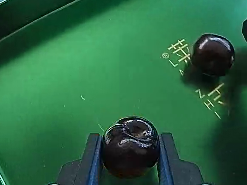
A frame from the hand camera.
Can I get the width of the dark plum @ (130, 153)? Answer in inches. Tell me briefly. Probably around 1.0 in.
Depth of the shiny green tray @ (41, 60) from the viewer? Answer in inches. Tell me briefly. 6.7 in.
